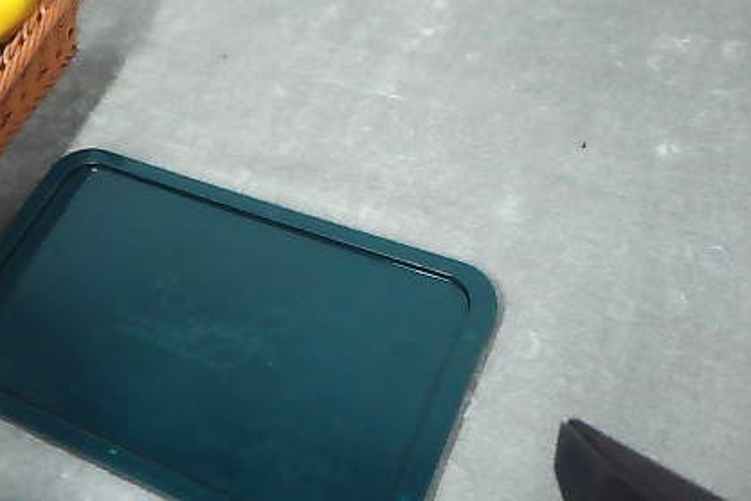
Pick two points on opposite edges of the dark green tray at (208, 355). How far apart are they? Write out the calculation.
Physical size ≈ 16.2 cm
Edge pixels: (146, 487), (281, 208)
Size in the image = sqrt((281 - 146)^2 + (487 - 208)^2) = 310 px
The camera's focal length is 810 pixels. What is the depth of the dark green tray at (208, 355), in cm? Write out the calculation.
Depth = focal length * physical size / size in the image = 810 * 16.2 / 310 = 42.3 cm
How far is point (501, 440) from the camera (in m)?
0.36
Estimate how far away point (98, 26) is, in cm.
56.0
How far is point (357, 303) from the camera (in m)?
0.41
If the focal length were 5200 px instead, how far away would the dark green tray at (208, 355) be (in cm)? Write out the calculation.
Depth = focal length * physical size / size in the image = 5200 * 16.2 / 310 = 271.7 cm
